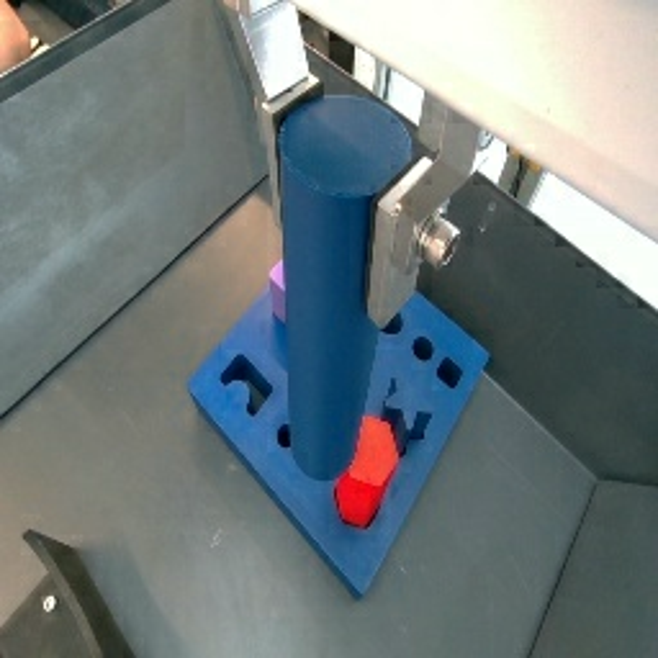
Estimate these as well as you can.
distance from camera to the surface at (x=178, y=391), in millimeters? ~463 mm.
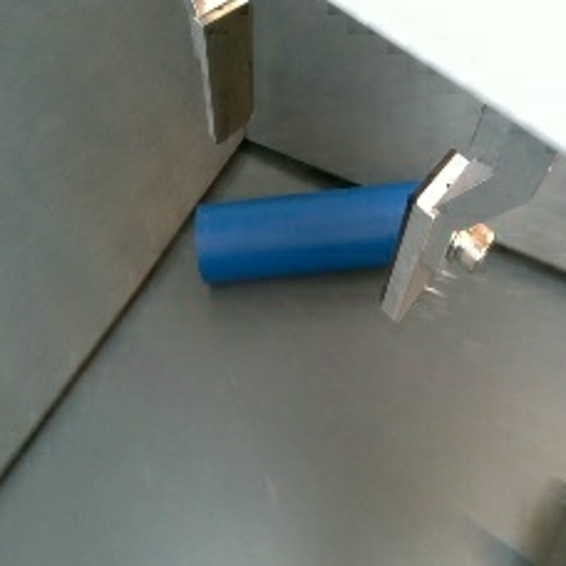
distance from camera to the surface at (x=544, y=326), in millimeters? ~239 mm.
